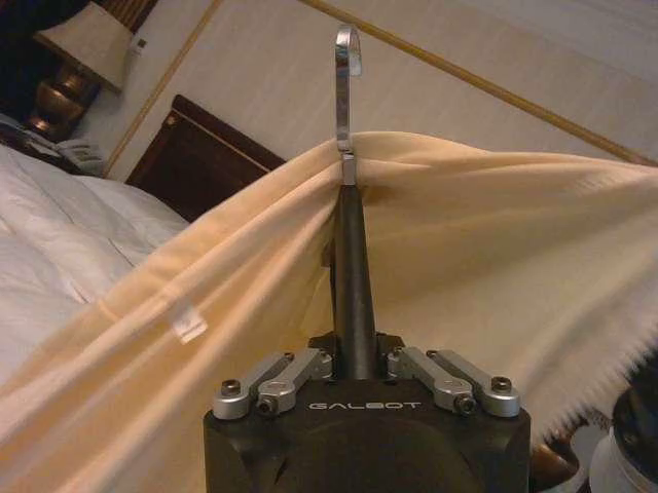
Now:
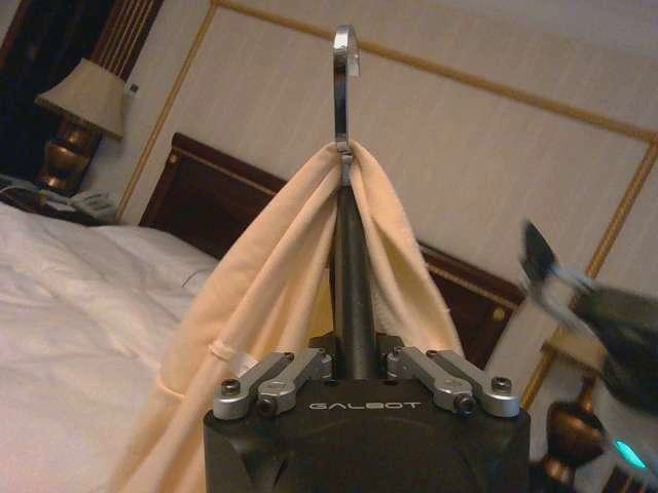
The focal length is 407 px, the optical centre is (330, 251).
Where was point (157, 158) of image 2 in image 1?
[155, 118]
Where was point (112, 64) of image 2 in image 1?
[123, 14]
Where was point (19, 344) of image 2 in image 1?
out of view
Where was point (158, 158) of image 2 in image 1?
[156, 118]
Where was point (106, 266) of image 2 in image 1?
[77, 211]
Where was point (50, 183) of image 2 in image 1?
[38, 126]
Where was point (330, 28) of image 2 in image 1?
[351, 12]
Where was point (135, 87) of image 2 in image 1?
[142, 43]
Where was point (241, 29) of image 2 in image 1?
out of view
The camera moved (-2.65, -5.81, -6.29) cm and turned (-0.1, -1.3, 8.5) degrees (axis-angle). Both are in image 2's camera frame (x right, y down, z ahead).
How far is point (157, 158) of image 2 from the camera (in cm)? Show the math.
In image 1: (155, 118)
Lens distortion: small
Corrected for the turn = (155, 118) rotated by (0.1, 1.3, -8.5) degrees = (148, 145)
Shift in y = 145 - 158 = -13 px
Pixels from centre = 145 - 251 = -106 px
Depth = (focal length * move down - pixels from centre * move ahead) / shift = (407 * (-5.81) - (-106) * (-6.29)) / (-13) = (-2364.67 - 666.74) / (-13) = -3031.41 / (-13) = 233.2 cm
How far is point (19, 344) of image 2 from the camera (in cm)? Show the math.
In image 1: out of view, so can't triangulate
Estimated depth ≈ 77.4 cm
